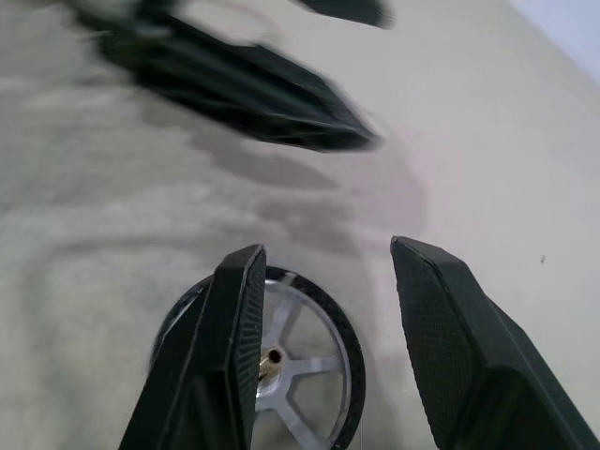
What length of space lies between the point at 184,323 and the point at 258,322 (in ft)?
0.069

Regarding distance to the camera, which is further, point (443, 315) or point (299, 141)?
point (299, 141)

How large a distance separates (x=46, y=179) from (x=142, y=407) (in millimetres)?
164

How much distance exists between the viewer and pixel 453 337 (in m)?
0.066

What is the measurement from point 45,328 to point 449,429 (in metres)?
0.148

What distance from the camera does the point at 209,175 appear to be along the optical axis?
21.0 centimetres

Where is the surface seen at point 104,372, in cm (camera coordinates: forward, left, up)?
(14.2, 7.3, -5.7)

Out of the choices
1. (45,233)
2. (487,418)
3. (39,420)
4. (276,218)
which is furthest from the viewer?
(276,218)

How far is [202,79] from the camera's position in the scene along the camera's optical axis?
4.79 inches

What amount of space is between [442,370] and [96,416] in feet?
0.410

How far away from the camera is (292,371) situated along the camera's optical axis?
16.0cm

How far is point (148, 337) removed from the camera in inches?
6.04

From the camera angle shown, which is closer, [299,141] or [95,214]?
[299,141]

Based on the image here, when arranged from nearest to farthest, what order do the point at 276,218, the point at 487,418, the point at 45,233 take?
the point at 487,418 < the point at 45,233 < the point at 276,218

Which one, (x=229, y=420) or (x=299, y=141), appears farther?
(x=299, y=141)

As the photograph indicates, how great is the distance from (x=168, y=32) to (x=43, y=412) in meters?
0.138

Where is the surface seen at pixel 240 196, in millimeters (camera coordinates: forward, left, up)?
(210, 30, 16)

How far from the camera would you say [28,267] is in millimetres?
156

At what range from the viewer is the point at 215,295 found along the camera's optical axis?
0.233 feet

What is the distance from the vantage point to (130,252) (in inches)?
6.78

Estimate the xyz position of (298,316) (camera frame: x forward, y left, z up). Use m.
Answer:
(0.175, -0.002, -0.043)

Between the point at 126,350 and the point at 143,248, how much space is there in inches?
1.86

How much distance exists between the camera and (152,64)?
12.4 cm
